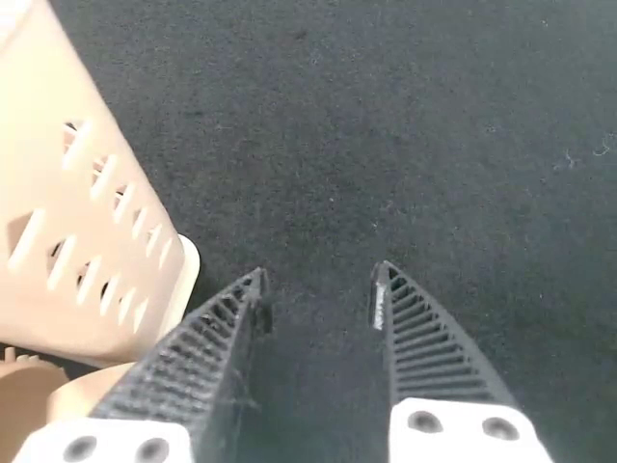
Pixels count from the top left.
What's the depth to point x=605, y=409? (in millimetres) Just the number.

197

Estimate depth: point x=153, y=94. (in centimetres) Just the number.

26.6

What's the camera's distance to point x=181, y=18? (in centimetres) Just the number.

28.8

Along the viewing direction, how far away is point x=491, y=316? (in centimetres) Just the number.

21.4

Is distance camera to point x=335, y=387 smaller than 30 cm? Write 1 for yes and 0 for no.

1

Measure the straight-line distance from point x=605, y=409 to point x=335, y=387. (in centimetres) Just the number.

12.2

